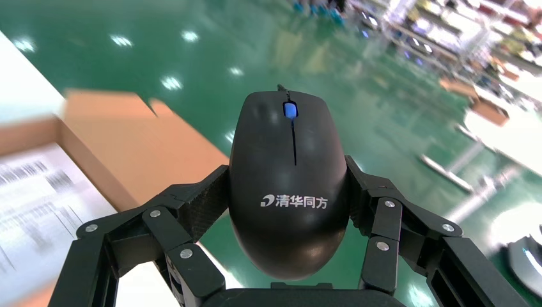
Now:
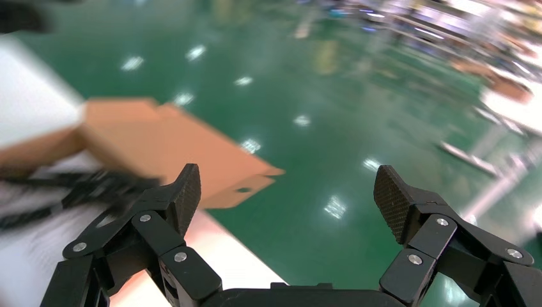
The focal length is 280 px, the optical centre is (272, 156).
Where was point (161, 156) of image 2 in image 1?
[137, 156]
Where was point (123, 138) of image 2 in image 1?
[99, 134]
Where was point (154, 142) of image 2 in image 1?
[132, 141]
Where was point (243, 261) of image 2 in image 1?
hidden
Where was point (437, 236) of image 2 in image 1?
on the gripper
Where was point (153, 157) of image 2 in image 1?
[129, 157]
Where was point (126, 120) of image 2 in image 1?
[103, 115]
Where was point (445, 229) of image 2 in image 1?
on the gripper
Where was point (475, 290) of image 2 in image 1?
on the gripper
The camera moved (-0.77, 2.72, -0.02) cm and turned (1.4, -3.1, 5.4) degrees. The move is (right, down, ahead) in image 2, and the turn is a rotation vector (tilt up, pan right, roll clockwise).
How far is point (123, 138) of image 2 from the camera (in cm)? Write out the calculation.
In image 1: (99, 134)
Lens distortion: small
Corrected for the turn = (99, 134) rotated by (-1.4, 3.1, -5.4) degrees = (118, 157)
Shift in y = 157 - 138 = 19 px
Pixels from centre = 157 - 156 = 1 px
Depth = (focal length · move down - pixels from centre · move ahead) / shift = (280 · 2.72 - 1 · (-0.02)) / 19 = (761.6 - (-0.02)) / 19 = 761.62 / 19 = 40.1 cm
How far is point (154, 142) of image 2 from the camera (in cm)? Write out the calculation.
In image 1: (132, 141)
Lens distortion: small
Corrected for the turn = (132, 141) rotated by (-1.4, 3.1, -5.4) degrees = (150, 160)
Shift in y = 160 - 142 = 18 px
Pixels from centre = 160 - 156 = 4 px
Depth = (focal length · move down - pixels from centre · move ahead) / shift = (280 · 2.72 - 4 · (-0.02)) / 18 = (761.6 - (-0.08)) / 18 = 761.68 / 18 = 42.3 cm
